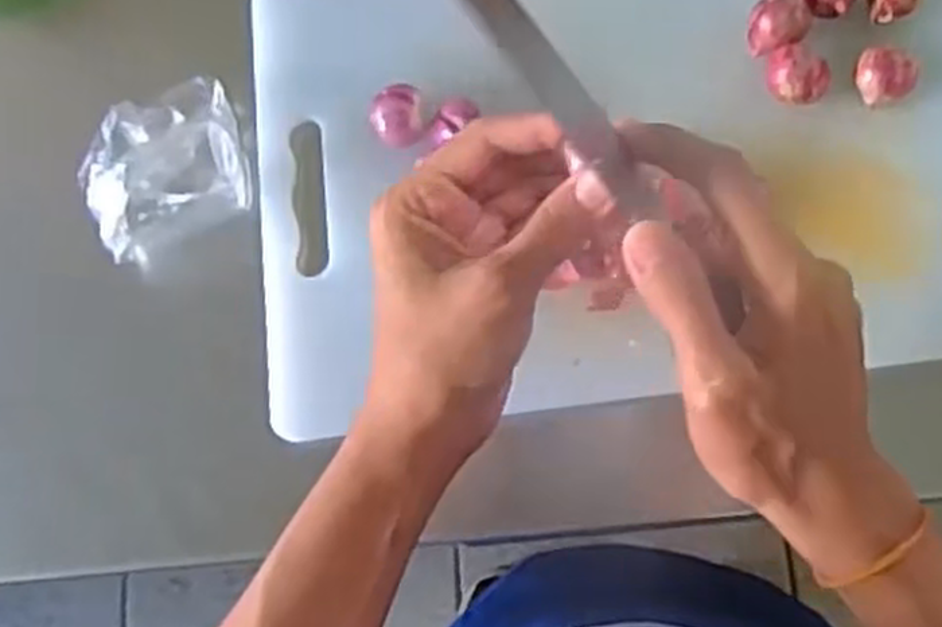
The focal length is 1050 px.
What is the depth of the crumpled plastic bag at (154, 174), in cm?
47.7
